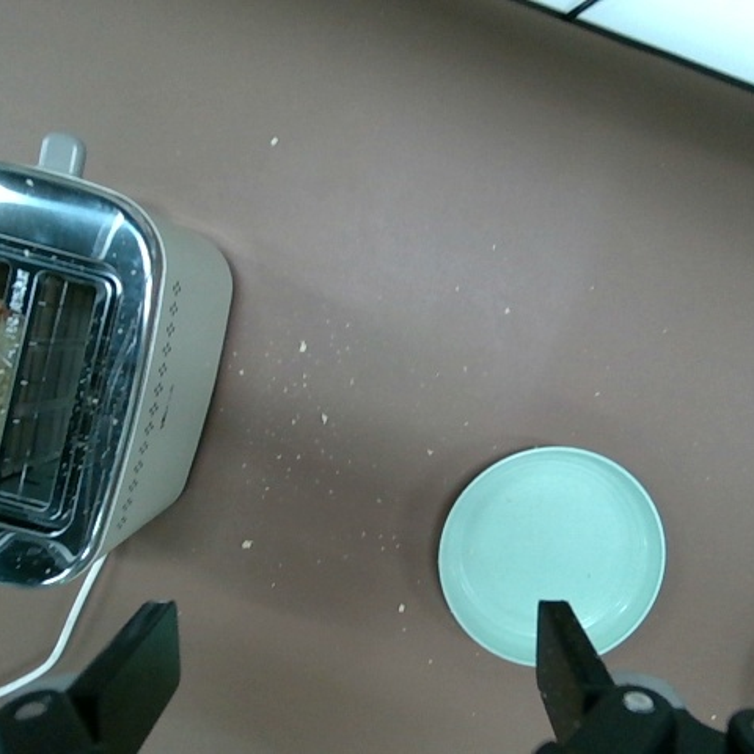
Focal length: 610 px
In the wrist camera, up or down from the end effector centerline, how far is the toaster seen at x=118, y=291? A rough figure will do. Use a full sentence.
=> According to the wrist camera, the toaster sits relative to the claw's center line at 0.10 metres up.
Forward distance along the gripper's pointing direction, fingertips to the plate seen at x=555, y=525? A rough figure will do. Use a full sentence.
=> The remaining forward travel before the fingers are even with the plate seen at x=555, y=525 is 0.37 metres.
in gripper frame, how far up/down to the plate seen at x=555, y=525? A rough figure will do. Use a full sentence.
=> For the arm to point straight at the plate seen at x=555, y=525, its up/down shift in the end effector's frame is 0.10 metres down.
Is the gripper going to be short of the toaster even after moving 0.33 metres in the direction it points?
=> no
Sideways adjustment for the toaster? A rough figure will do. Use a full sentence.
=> With respect to the gripper tips, the lateral displacement of the toaster is 0.15 metres to the left.
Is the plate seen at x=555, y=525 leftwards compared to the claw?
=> no
